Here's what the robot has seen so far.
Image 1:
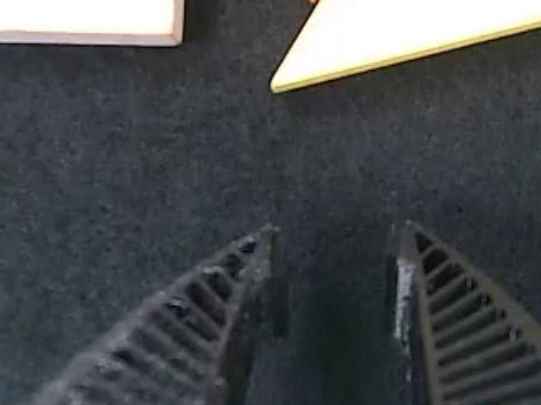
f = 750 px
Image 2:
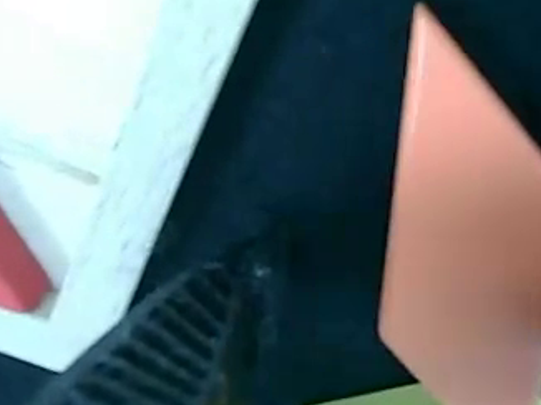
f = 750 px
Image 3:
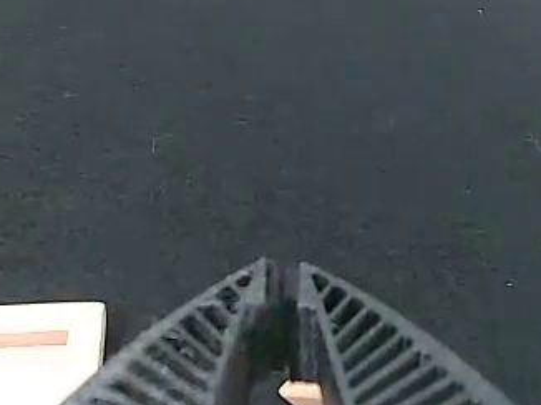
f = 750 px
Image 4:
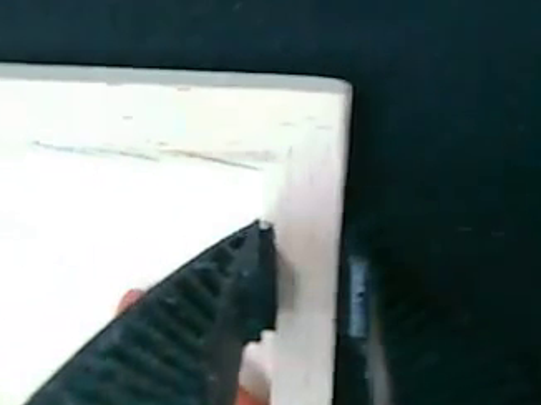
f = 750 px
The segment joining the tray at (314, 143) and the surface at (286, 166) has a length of 6 mm.
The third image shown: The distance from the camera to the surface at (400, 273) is 261 mm.
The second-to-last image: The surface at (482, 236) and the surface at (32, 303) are 156 mm apart.
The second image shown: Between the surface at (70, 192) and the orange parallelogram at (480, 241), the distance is 64 mm.
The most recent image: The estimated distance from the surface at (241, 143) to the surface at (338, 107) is 16 mm.
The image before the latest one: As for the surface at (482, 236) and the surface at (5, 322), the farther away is the surface at (482, 236).
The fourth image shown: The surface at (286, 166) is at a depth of 114 mm.
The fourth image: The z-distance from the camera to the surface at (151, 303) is 110 mm.
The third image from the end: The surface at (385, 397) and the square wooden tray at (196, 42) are 76 mm apart.
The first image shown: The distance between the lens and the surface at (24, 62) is 143 mm.
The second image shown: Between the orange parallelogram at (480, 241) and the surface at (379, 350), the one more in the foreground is the orange parallelogram at (480, 241).
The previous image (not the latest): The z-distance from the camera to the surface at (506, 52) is 349 mm.
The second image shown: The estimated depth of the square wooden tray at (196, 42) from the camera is 100 mm.
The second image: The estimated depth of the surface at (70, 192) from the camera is 123 mm.
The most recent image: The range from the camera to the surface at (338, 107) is 110 mm.
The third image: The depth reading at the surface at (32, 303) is 246 mm.
